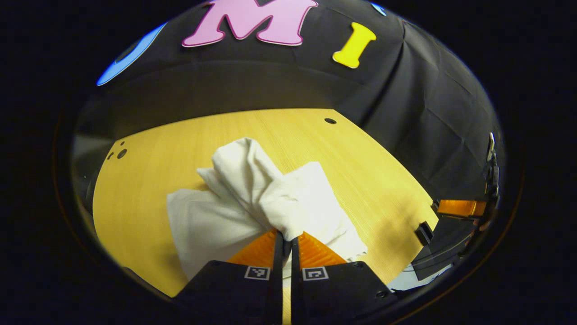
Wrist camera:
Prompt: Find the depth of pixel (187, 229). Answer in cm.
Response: The depth is 15.8 centimetres.

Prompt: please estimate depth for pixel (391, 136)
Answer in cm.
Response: Looks like 60.5 centimetres.

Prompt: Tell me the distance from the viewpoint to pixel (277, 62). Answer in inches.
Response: Estimated at 11.9 inches.

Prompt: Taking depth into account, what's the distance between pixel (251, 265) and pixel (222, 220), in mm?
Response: roughly 128 millimetres

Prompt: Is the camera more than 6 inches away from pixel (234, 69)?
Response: yes

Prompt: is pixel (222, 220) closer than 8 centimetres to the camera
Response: no

